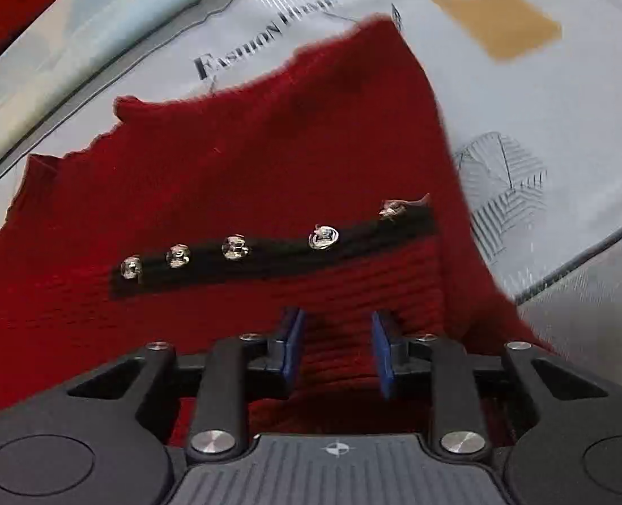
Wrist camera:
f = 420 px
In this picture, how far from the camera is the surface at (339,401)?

Around 13.9 cm.

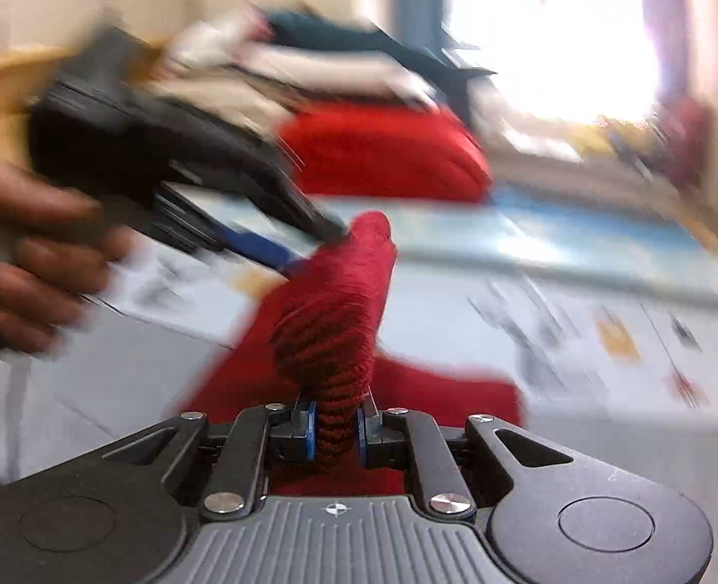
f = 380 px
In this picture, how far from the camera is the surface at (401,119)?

Around 92.4 cm.

